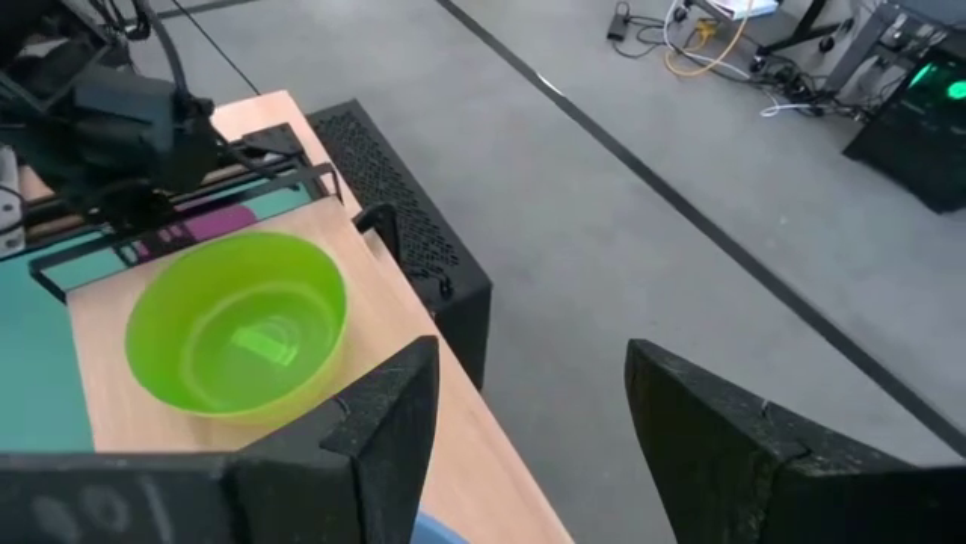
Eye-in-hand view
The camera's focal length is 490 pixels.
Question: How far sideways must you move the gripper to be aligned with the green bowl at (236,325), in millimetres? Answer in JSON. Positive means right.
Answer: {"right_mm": -176}

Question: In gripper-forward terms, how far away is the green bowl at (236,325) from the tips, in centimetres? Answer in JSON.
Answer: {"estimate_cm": 18.9}

